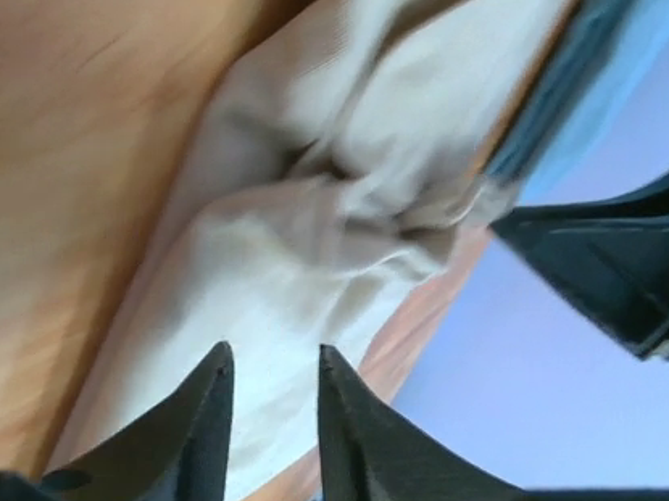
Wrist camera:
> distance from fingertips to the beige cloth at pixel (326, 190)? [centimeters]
4.7 centimeters
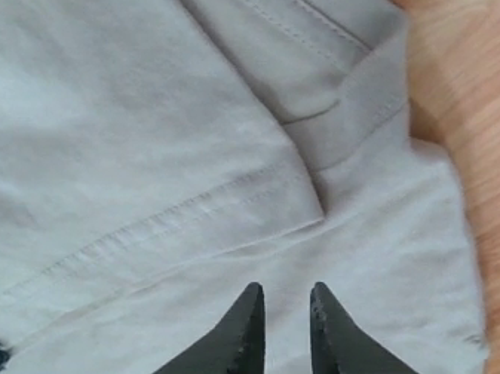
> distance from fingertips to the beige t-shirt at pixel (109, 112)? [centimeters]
9.4 centimeters
